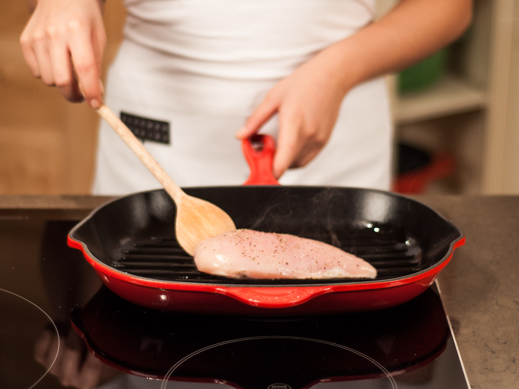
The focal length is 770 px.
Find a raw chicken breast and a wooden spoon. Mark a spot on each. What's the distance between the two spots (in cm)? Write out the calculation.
Raw chicken breast: at (275, 257), depth ≈ 62.2 cm
Wooden spoon: at (188, 206), depth ≈ 66.2 cm
Gap in the image plane ≈ 8.5 cm
Depth gap = 66.2 - 62.2 = 4.0 cm
Straight-line distance = √(gap in the image plane² + depth gap²) = √(8.5² + 4.0²) = 9.4 cm
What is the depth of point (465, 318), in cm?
56.3
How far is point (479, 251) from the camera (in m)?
0.65
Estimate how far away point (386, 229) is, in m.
0.68
